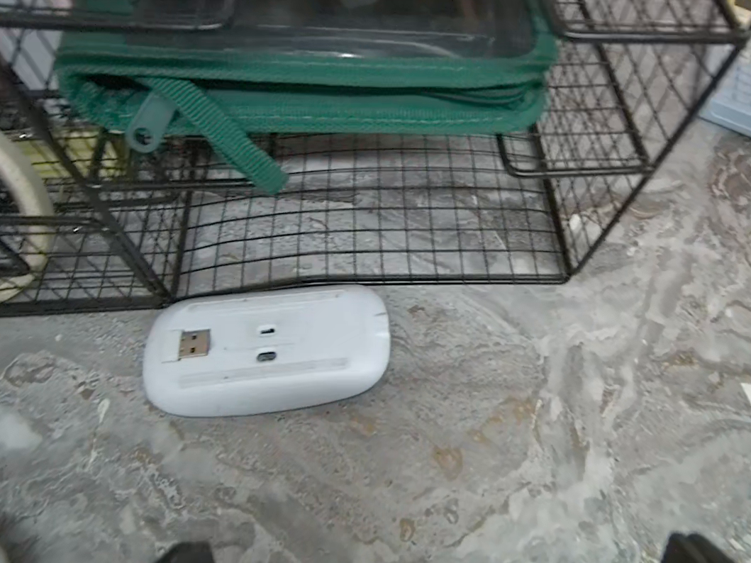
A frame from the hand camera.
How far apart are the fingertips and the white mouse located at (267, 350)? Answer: 14.0 cm.
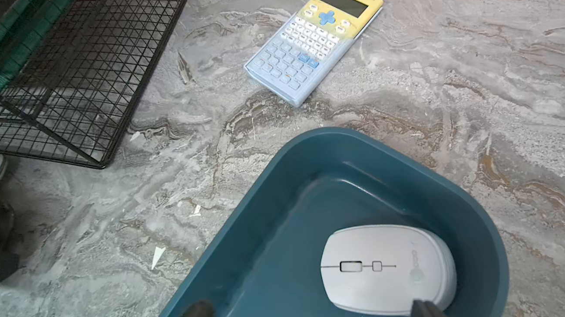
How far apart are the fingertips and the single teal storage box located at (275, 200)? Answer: 14.5 cm.
